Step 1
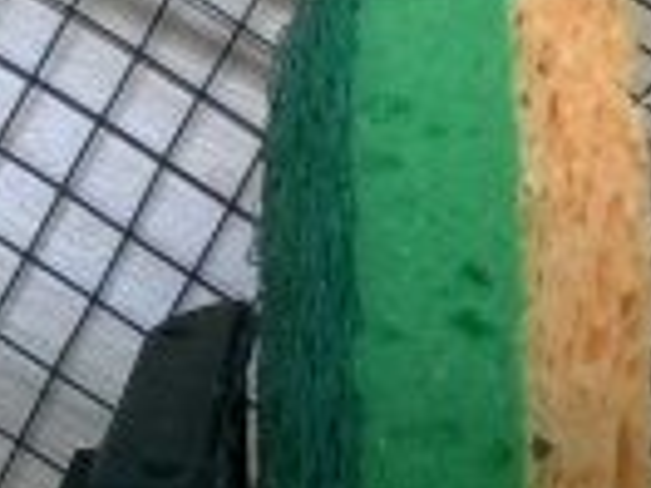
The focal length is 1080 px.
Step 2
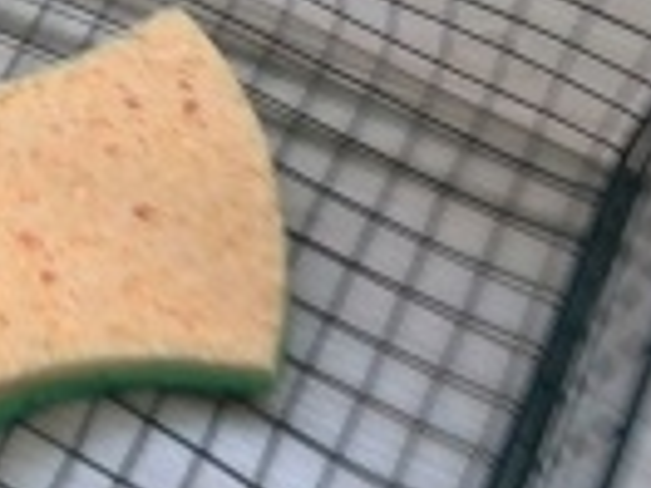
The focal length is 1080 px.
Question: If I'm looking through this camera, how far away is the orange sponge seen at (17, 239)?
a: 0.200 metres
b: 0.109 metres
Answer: a

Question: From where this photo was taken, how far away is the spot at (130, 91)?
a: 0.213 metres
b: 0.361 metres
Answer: a

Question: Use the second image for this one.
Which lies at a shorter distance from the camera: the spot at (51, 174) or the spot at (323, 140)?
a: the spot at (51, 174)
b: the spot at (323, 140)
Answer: a

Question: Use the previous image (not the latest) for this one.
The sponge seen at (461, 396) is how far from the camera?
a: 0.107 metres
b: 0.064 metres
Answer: b

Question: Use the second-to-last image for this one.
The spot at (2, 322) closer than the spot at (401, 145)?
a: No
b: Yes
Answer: a

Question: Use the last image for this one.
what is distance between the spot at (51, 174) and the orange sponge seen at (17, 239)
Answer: 0.014 metres

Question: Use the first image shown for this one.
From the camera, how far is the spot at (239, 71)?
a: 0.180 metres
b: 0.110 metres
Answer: a

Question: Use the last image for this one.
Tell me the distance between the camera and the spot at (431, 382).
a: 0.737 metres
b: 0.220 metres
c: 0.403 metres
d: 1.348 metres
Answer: b

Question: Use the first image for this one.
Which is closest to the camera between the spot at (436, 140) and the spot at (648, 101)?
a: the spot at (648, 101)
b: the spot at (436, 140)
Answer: b

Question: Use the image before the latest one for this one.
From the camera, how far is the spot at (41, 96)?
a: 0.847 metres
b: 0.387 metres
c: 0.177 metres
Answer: c

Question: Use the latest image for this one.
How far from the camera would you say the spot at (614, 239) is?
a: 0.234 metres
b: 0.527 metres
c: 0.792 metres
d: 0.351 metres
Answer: a

